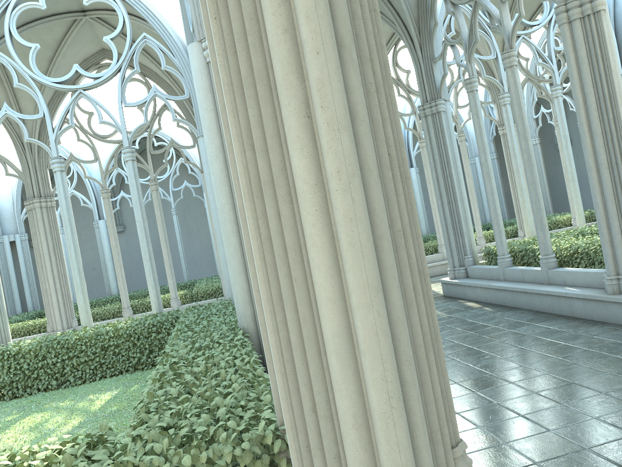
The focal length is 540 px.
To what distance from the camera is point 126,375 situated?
884 centimetres

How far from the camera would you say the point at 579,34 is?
22.0 ft

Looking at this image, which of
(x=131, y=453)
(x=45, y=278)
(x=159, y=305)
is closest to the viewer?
(x=131, y=453)

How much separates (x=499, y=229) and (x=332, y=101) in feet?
27.7

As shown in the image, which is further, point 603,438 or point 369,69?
point 603,438

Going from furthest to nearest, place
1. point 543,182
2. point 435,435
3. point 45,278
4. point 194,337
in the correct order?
point 543,182 > point 45,278 > point 194,337 > point 435,435

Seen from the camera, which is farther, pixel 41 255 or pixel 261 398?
pixel 41 255

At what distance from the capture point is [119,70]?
1022 cm

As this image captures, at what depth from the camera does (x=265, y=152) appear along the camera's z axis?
2074 millimetres

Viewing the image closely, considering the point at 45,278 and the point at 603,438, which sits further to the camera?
the point at 45,278

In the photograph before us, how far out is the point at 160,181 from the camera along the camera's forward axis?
22966mm

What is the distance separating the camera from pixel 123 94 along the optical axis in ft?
33.4

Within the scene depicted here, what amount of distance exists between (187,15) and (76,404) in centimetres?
688

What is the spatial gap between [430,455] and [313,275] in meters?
0.82

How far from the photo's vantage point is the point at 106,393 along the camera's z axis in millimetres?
7812

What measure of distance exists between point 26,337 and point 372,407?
14.3m

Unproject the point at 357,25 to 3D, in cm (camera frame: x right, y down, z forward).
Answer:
(18, -82, 213)

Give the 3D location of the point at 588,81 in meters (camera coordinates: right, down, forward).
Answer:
(3.45, -1.89, 6.70)

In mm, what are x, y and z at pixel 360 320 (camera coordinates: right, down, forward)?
(175, 306, 1905)

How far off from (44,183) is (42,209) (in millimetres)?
715

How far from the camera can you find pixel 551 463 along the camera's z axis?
140 inches

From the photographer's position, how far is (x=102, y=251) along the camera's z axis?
2233cm

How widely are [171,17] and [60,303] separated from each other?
7766 mm
